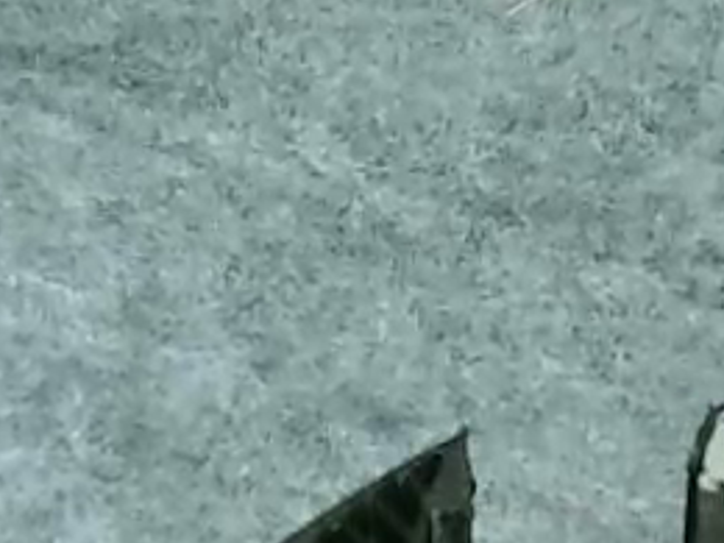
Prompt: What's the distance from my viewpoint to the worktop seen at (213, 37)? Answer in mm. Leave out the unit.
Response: 175

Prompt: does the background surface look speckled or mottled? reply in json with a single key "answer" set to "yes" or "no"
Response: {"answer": "yes"}

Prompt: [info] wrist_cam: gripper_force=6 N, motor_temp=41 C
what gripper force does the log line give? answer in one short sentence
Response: the log gives a gripper force of 6 N.

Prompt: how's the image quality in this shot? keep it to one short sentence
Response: it's pretty blurry and low-res, with a cool greenish tint.

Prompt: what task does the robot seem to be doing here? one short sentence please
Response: it's hard to tell, since no object is clearly being handled in view.

